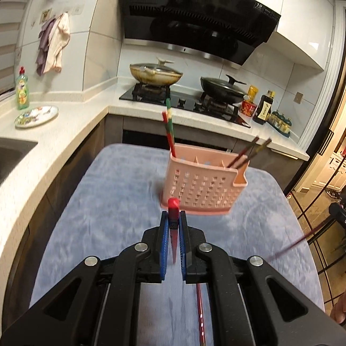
Input: depth of the pink perforated basket located at x=199, y=186
(A) 13 inches (B) 9 inches
Output: A
Input: Please determine whether the blue-grey mat located at x=109, y=213 is closer to the camera than the spot at x=245, y=88.
(A) No (B) Yes
Output: B
Input: Say the depth of the spot at x=78, y=234.
(A) 24 inches (B) 11 inches (C) 52 inches
Output: B
Input: Give me the depth of the spot at x=174, y=264.
(A) 11 inches (B) 6 inches (C) 2 inches (D) 3 inches
Output: A
Input: Determine whether the spot at x=186, y=69 is located at a distance greater than 25 inches from the camera.
(A) No (B) Yes
Output: B
Input: I need to know: is the spot at x=260, y=136 nearer the camera than the spot at x=215, y=212 is?
(A) No (B) Yes
Output: A
